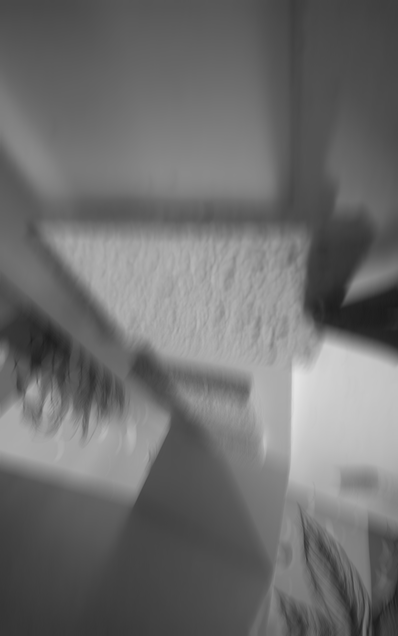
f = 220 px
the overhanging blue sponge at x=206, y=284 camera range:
91 millimetres
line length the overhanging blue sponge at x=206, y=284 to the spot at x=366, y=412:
173 millimetres
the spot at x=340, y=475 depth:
323 millimetres
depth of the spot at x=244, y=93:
60 millimetres
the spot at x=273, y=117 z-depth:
62 millimetres
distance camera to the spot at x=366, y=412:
176 millimetres
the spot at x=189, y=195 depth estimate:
86 millimetres
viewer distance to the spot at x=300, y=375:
170 millimetres
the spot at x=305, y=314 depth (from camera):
90 millimetres
